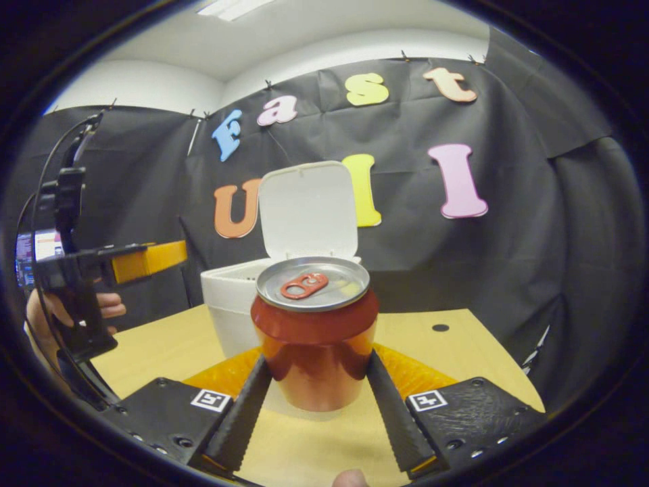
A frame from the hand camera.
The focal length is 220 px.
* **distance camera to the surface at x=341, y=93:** 75.5 cm.
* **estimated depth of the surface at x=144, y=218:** 87.2 cm.
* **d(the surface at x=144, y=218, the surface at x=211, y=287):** 107.8 cm.
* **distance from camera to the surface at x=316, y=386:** 9.5 cm.
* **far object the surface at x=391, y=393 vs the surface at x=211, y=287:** The surface at x=211, y=287.
